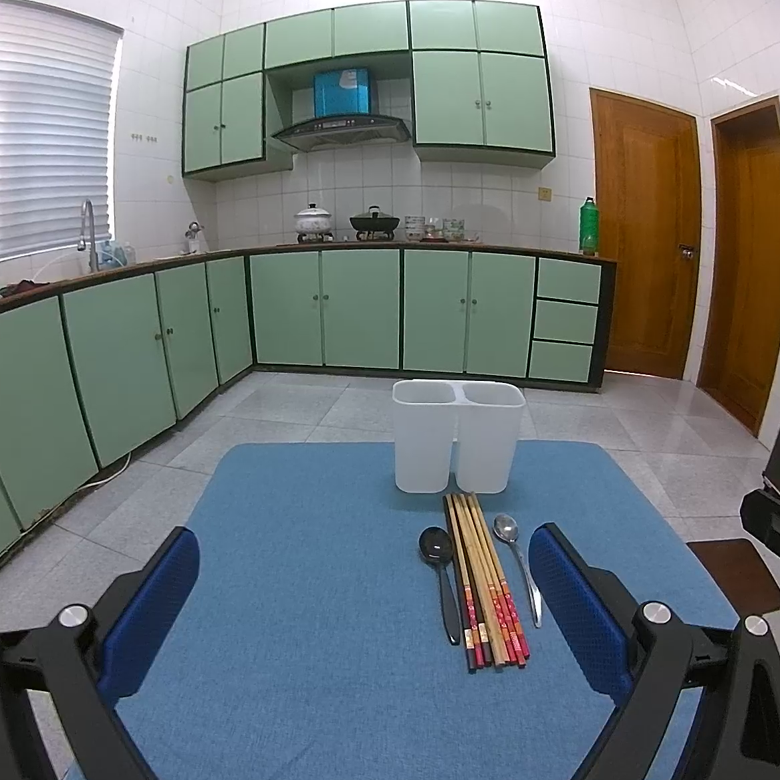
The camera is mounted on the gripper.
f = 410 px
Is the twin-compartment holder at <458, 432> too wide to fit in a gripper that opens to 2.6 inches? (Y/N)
Y

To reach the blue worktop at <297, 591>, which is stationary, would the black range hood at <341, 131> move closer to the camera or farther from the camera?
closer

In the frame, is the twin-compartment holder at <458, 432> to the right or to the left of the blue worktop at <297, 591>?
right

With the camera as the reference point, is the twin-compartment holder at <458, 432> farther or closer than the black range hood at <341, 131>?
closer

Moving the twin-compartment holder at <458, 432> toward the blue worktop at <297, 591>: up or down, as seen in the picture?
down

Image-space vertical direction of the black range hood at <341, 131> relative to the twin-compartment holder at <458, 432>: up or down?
up

